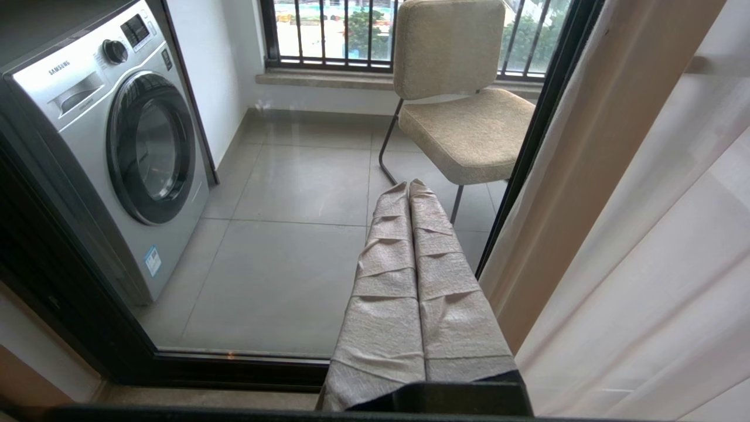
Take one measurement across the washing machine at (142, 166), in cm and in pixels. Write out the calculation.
Physical span ≈ 77.3 cm
Edge pixels: (71, 34), (185, 246)
Span in pixels = √((185 − 71)² + (246 − 34)²) = 241 px
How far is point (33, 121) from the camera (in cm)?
76.1
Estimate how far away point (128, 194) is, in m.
1.054
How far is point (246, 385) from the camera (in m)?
1.184
